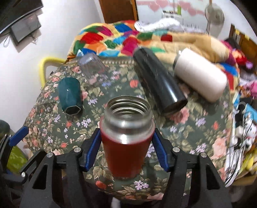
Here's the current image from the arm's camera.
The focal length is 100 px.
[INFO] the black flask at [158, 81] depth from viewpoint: 0.178m.
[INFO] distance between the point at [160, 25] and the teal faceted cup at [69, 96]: 0.844m.
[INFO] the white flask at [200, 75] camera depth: 0.162m.
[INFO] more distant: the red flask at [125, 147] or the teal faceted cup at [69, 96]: The teal faceted cup.
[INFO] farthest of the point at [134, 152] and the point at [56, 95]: The point at [56, 95].
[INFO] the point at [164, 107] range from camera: 0.160m.
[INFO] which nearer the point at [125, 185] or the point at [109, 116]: The point at [109, 116].
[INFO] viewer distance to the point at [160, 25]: 0.579m.
